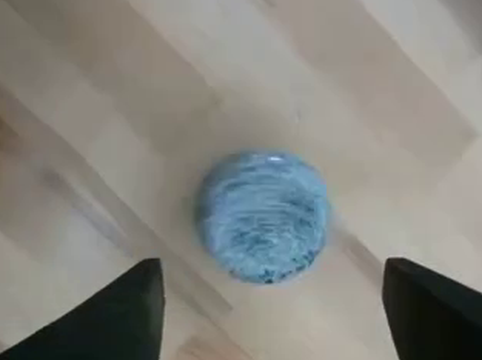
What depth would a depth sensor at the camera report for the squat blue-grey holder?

23.7 centimetres

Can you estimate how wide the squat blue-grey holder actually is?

6.5 centimetres

